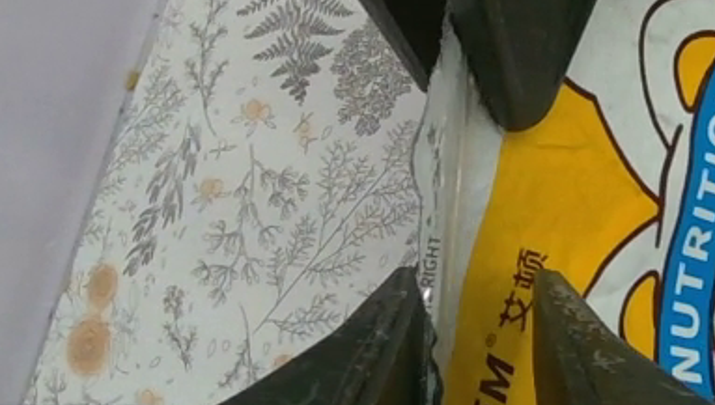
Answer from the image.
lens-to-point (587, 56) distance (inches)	6
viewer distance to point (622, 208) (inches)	6
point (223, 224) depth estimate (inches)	21
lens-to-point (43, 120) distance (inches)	23
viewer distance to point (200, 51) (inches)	22
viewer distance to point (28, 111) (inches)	22
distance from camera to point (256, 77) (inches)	21
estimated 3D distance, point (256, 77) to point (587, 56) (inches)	16
